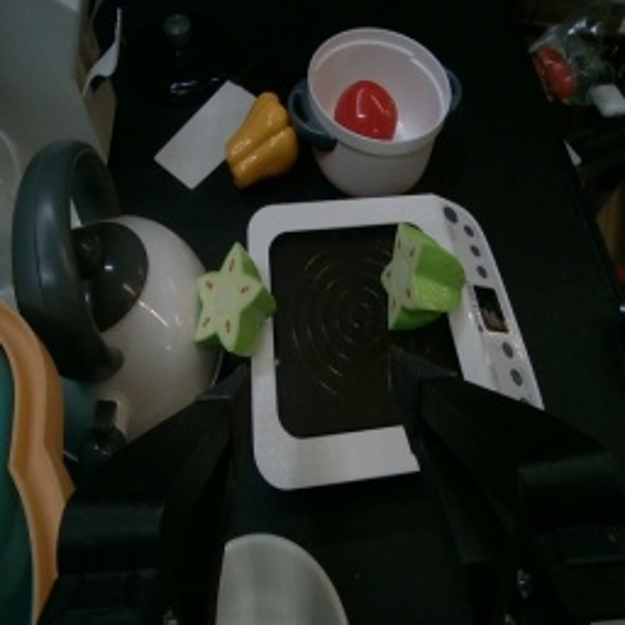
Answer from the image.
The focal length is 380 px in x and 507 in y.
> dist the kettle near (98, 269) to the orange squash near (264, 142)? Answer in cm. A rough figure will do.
That's roughly 16 cm.
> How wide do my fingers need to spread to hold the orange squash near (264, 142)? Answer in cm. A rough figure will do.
Close to 6 cm.
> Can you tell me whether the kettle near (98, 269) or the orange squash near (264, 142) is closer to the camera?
The kettle, I think.
